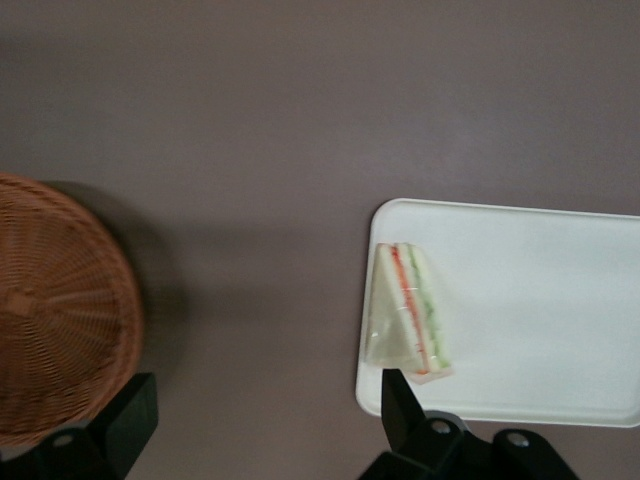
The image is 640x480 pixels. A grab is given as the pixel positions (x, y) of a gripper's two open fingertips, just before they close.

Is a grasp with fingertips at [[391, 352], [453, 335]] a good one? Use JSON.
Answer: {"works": true}

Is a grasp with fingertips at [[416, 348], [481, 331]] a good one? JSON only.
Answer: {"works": false, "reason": "finger_hits_object"}

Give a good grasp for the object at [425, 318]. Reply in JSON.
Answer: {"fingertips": [[388, 351], [454, 333]]}

